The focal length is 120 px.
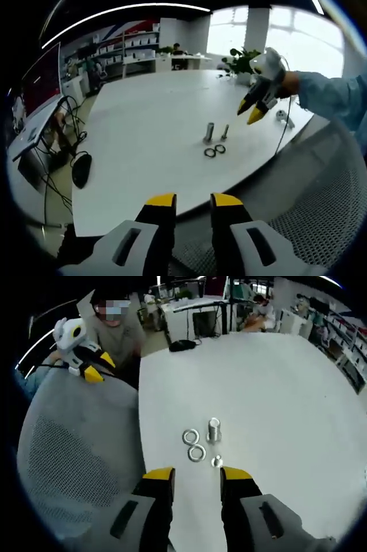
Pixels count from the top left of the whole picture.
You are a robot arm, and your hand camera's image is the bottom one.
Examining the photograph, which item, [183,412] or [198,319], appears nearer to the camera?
[183,412]

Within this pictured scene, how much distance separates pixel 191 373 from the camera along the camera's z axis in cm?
36.6

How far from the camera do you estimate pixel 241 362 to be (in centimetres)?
35.5

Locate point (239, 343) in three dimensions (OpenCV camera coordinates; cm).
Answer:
(23.9, -30.8, 42.8)

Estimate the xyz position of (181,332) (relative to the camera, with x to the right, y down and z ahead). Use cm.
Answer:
(-6.8, -148.0, 187.5)

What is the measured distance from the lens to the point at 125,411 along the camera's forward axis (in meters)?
0.31

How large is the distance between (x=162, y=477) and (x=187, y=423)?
19.1 cm

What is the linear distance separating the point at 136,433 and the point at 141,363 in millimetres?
321

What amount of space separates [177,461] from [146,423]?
0.421 feet

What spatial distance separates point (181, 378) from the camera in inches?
14.34

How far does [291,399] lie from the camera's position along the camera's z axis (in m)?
0.24

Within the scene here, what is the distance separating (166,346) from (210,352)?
212.1 centimetres

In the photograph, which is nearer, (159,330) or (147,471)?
(147,471)

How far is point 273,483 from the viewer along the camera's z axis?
0.16 m

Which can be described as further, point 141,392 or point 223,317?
point 223,317

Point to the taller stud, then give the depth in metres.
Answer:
(214, 430), 0.190 metres

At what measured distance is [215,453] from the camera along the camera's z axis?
0.23 metres

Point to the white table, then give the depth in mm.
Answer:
(276, 402), 249 mm

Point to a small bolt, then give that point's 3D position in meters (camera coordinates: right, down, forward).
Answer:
[217,460], at (0.064, 0.090, 0.215)

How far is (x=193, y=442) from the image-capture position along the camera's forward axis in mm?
247
